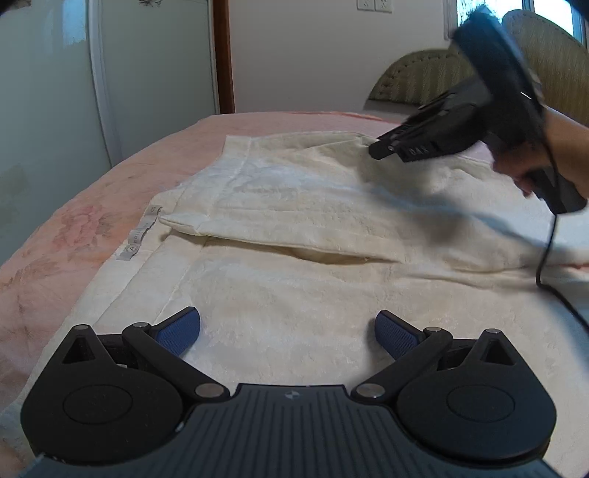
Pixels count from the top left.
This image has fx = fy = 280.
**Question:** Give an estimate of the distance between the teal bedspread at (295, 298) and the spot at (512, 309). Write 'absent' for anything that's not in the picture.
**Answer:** absent

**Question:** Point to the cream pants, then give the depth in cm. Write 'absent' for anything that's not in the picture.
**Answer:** (313, 294), 17.0 cm

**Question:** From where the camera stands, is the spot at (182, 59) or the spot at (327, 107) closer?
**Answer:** The spot at (182, 59).

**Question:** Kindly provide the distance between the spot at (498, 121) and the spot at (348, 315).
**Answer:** 16.3 cm.

